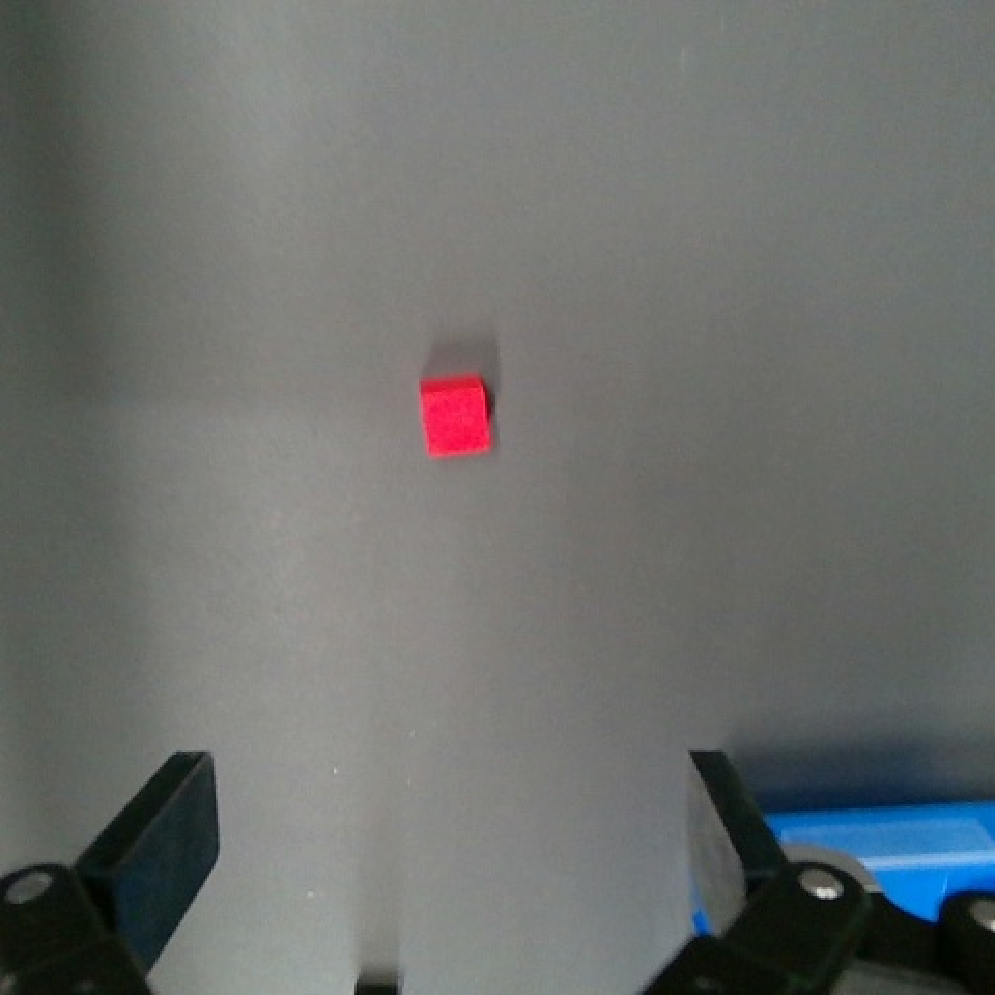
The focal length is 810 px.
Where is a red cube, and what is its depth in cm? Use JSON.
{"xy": [457, 430], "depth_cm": 46.0}
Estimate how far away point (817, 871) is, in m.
0.11
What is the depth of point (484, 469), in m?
0.50
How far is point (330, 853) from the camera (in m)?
0.61
